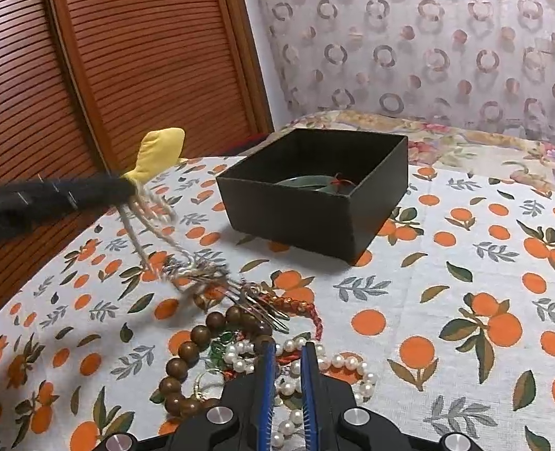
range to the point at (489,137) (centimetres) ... 107.5
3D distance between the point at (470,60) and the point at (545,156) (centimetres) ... 95.5
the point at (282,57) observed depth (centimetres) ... 213.5
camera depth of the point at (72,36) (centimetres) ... 65.6
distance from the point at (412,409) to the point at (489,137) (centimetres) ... 130.5
